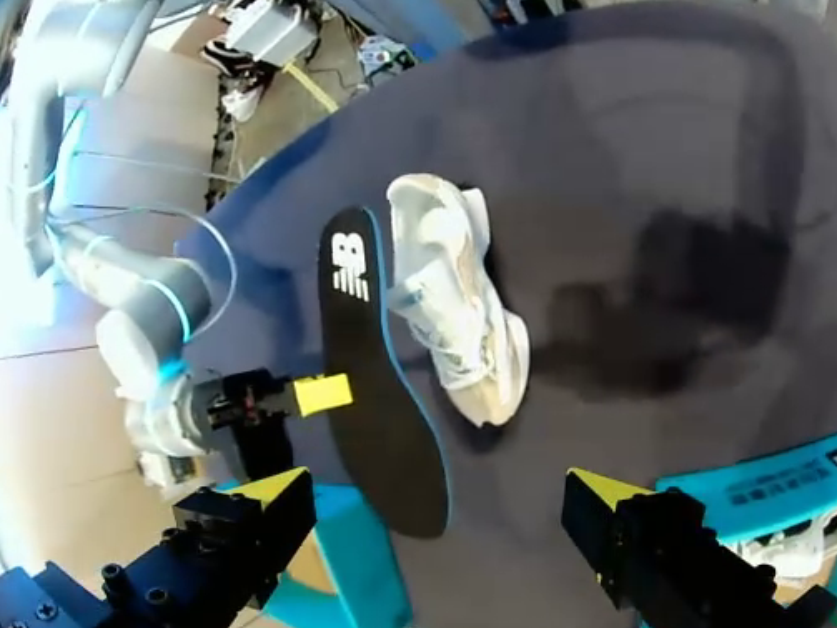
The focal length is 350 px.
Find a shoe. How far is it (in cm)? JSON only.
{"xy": [453, 290], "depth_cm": 30.3}
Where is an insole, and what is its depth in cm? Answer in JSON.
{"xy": [376, 367], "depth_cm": 24.0}
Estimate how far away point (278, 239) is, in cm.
58.4
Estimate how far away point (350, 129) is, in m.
0.495
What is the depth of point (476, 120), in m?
0.402
